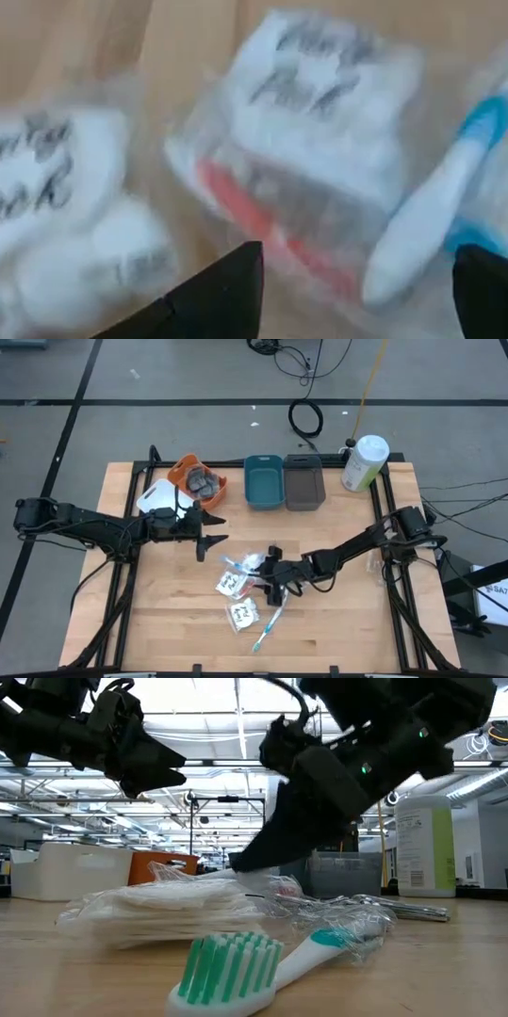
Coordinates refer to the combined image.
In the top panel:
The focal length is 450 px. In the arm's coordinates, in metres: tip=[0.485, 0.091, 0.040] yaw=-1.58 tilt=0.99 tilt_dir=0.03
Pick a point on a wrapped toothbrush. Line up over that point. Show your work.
Wrapped toothbrush: at (463, 179)
Going straight down, the gripper lands at: (354, 304)
Gap right in the image ≈ 0.030 m
Gap up in the image ≈ 0.022 m
Image right, in the arm's axes = (cos(yaw), sin(yaw)) = (cos(-1.58), sin(-1.58)) = (-0.009, -1.000)
Image up, in the arm's axes = (-sin(yaw), cos(yaw)) = (1.000, -0.009)
Move = gap right × image right + gap up × image up = 0.030 × (-0.009, -1.000) + 0.022 × (1.000, -0.009) = (0.022, -0.030) m
Goal = tip + move = (0.485, 0.091) + (0.022, -0.030) = (0.507, 0.061) m
Length of the move = √(0.022² + (-0.030)²) = 0.037 m
Lined up before moving (within 0.02 m)? 0.037 ≥ 0.02, so no
